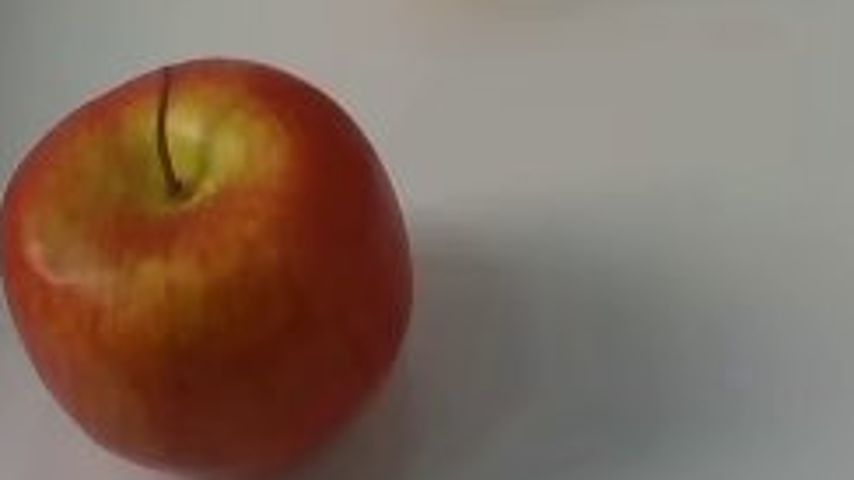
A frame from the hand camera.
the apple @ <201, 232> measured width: 75mm
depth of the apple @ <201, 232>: 390mm
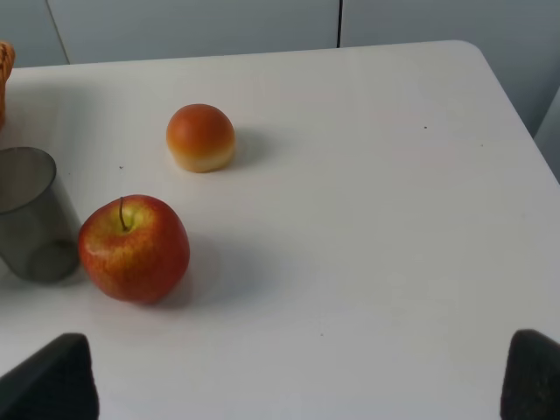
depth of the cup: 383mm
